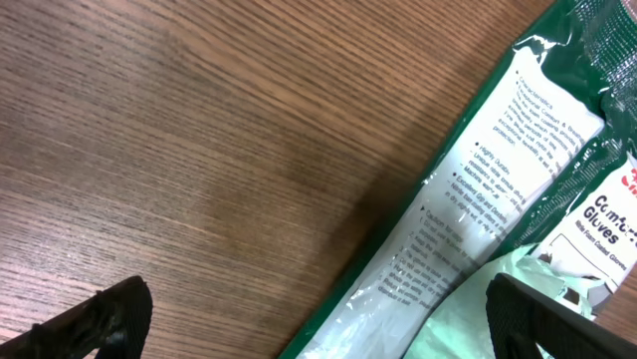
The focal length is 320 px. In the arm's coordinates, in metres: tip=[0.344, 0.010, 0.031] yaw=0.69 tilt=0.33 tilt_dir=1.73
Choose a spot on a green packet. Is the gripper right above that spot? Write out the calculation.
Green packet: pixel (533, 136)
Spot straight below the gripper: (300, 242)
Gap right in the picture ≈ 0.104 m
Gap up in the picture ≈ 0.046 m
Picture right, in the arm's axes = (cos(yaw), sin(yaw)) = (cos(0.69), sin(0.69)) = (0.771, 0.637)
Picture up, in the arm's axes = (-sin(yaw), cos(yaw)) = (-0.637, 0.771)
Move = gap right × picture right + gap up × picture up = 0.104 × (0.771, 0.637) + 0.046 × (-0.637, 0.771) = (0.051, 0.102) m
New position = tip + move = (0.344, 0.010) + (0.051, 0.102) = (0.395, 0.112) m
Distance to move = √(0.051² + 0.102²) = 0.114 m
Lined up (within 0.02 m)? 0.114 ≥ 0.02, so no
